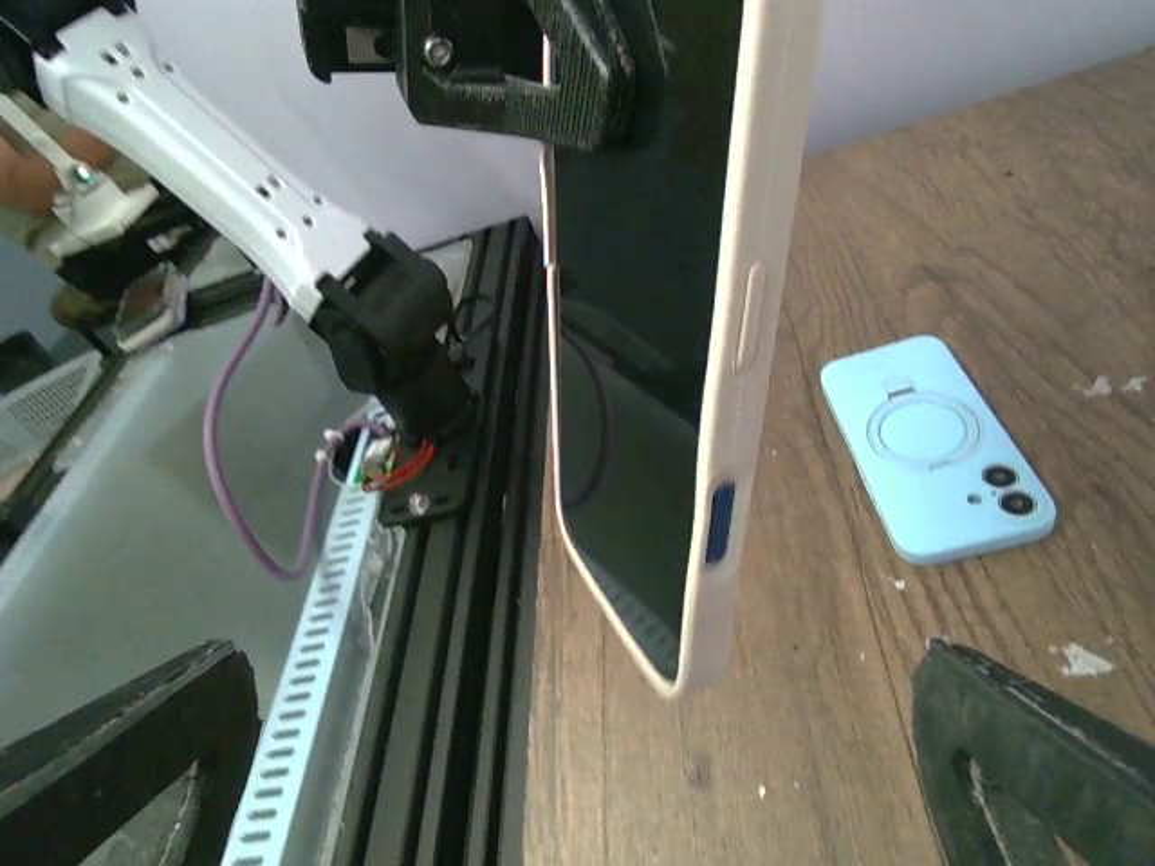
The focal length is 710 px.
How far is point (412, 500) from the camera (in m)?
0.494
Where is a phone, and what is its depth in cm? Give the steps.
Position in the image: (957, 491)
Edge pixels: (865, 483), (999, 420)
Size in the image = √((999 - 865)² + (483 - 420)²) = 148 px
Physical size ≈ 7.9 cm
Depth = focal length · physical size / size in the image = 710 · 7.9 / 148 = 37.9 cm
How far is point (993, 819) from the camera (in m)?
0.068
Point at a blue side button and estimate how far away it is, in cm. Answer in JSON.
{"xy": [724, 497], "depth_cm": 12.8}
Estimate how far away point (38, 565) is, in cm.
63.6
